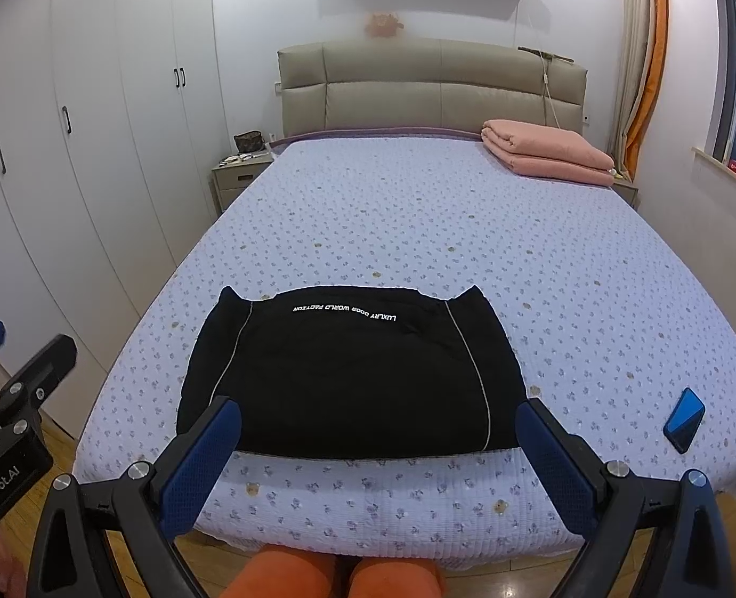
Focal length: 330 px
What's the distance to the black garment at [350, 377] from the camera position?
0.390 metres.
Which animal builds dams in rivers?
Beavers build dams in rivers.
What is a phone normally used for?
Calls and messages
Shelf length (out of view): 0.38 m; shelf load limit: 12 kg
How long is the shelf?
0.38 m
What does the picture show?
A bedroom with a black garment laid on a large bed, a folded pink blanket near the headboard, a phone on the right and gripper jaws in the foreground.
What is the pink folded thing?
A folded blanket or quilt
Which is at a greater distance from the camera, the nightstand at [241, 175] or the folded pink blanket at [548, 151]?
The nightstand.
